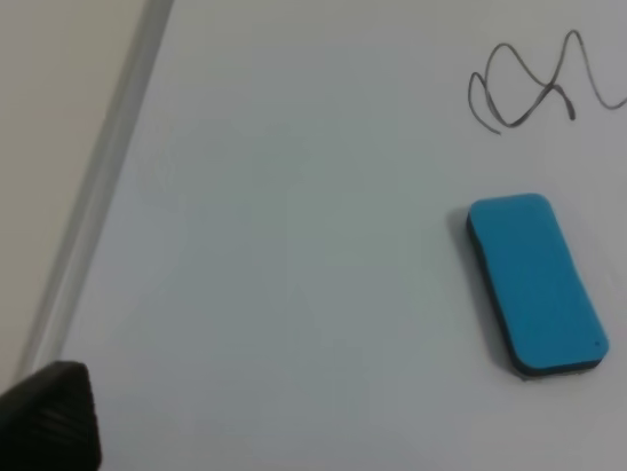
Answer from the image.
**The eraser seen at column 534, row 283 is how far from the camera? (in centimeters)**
Roughly 33.9 cm from the viewpoint.

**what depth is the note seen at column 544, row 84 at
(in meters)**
It's 0.423 m away.

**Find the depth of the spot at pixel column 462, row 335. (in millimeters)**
Its depth is about 339 mm.

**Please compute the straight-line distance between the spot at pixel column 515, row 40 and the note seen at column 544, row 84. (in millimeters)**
Best guess: 39 mm.

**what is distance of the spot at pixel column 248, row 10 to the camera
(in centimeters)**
Maybe 46.0 cm.

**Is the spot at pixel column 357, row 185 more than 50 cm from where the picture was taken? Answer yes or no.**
no

